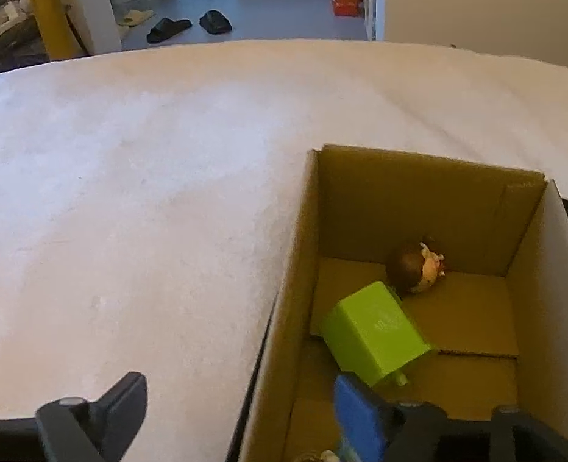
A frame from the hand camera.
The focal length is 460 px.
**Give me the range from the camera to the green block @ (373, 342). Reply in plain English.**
Close to 21.7 cm.

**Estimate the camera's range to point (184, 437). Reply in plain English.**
Point (184, 437) sits about 23.6 cm away.

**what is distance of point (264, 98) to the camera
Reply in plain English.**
Point (264, 98) sits about 52.4 cm away.

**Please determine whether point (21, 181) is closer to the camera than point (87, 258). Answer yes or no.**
No

